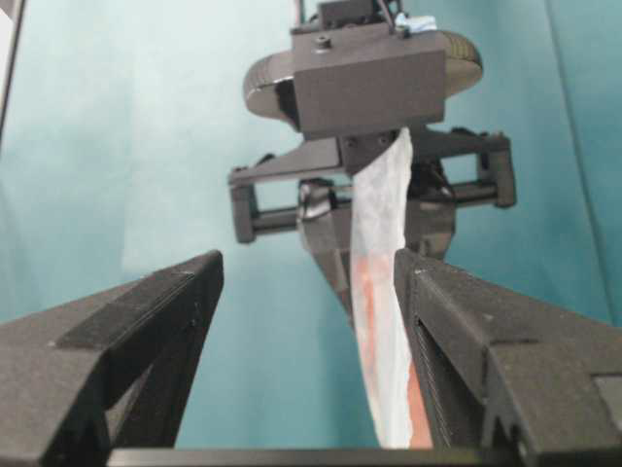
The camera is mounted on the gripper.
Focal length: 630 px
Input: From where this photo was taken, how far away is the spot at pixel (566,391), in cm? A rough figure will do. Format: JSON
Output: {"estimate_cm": 8}
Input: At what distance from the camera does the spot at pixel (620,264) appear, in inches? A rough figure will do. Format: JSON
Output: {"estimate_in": 17}
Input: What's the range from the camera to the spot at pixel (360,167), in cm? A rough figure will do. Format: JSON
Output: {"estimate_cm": 31}
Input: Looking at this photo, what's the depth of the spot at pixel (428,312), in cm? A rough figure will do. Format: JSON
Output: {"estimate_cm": 12}
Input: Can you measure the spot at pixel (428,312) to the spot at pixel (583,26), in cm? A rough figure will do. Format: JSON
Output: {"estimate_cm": 45}
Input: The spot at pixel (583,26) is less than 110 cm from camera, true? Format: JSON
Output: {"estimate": true}
